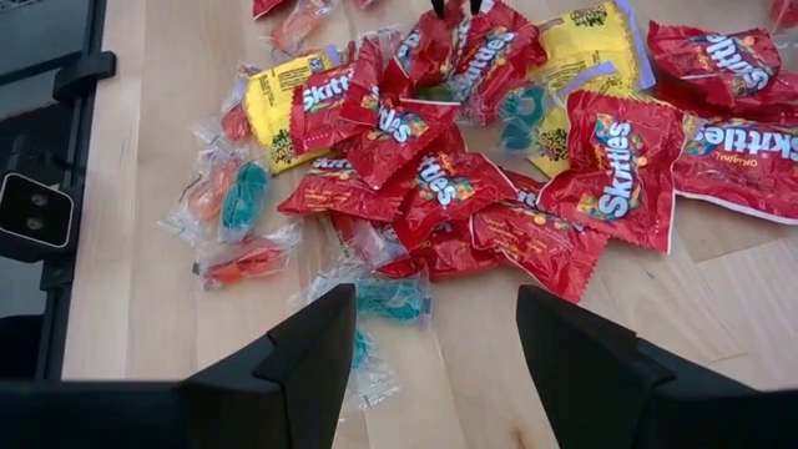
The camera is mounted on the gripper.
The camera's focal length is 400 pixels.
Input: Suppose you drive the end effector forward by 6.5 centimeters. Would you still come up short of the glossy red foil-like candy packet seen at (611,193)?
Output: yes
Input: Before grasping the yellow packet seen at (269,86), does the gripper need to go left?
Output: yes
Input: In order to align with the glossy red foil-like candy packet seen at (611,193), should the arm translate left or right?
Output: My answer: right.
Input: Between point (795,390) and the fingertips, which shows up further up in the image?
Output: The fingertips are further up in the image.
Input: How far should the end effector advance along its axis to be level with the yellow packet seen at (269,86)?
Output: Around 8.1 inches to go.
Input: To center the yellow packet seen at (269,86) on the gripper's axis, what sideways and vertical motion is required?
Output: You'd move 4.1 inches left and 1.9 inches up.
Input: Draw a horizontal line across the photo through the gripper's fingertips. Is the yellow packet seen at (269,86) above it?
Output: Yes.
